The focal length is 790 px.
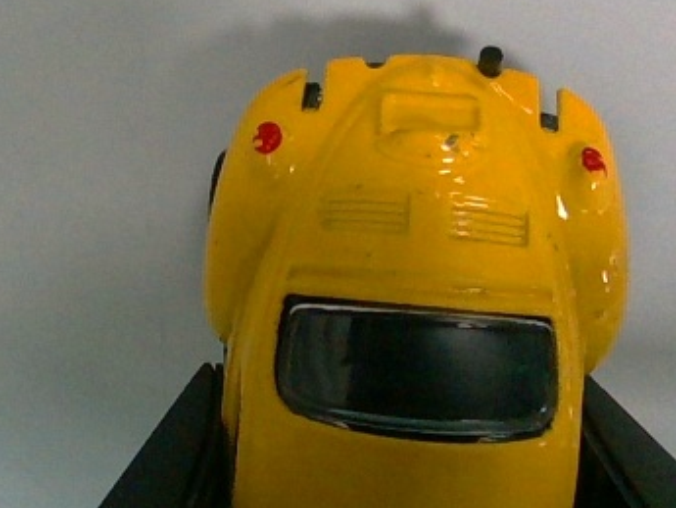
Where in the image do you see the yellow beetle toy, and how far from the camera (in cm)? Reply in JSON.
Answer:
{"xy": [416, 371], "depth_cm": 7.5}

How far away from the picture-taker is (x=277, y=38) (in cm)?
10.5

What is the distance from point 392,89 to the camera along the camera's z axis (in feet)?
0.269

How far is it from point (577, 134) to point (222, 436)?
0.164 feet

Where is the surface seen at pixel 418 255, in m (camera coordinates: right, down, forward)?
(0.008, 0.000, 0.076)

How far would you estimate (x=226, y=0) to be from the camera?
0.103 metres

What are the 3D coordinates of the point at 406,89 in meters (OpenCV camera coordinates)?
(0.007, -0.017, 0.082)

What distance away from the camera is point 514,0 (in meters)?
0.097

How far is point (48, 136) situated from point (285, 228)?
5.7 cm

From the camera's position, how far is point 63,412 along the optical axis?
148 mm

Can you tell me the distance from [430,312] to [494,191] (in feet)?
0.046

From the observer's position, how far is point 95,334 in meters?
0.136

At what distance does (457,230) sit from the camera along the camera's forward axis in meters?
0.077

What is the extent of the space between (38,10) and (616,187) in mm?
81

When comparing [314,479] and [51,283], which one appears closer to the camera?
[314,479]

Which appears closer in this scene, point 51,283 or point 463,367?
point 463,367

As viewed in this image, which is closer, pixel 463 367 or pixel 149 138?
pixel 463 367

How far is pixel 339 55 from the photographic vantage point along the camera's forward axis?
105mm
